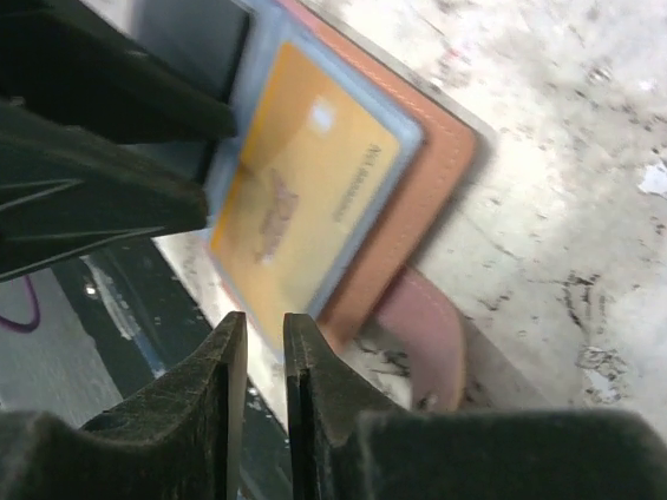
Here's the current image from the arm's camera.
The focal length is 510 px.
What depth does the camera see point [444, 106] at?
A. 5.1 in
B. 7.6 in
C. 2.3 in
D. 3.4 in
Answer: A.
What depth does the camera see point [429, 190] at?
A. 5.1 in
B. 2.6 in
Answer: A.
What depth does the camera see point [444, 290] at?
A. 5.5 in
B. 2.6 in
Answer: A.
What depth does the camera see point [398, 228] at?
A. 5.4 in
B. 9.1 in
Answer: A.
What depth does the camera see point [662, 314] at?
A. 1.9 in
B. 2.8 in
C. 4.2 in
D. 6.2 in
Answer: C.
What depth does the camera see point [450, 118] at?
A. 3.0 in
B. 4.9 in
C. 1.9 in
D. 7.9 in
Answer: B.
